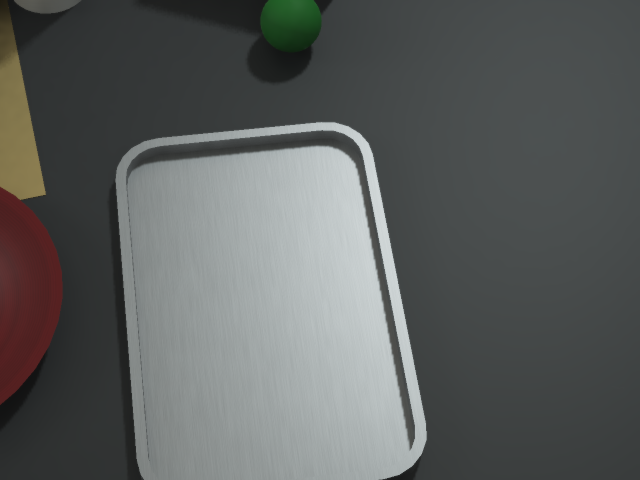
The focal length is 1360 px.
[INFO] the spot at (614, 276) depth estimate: 0.872m
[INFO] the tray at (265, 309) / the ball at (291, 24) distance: 0.207m
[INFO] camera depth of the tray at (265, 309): 0.849m
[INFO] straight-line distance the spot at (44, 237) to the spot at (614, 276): 0.363m
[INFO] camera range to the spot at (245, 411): 0.812m
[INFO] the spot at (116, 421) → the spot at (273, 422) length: 0.093m
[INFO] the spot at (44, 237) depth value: 0.854m
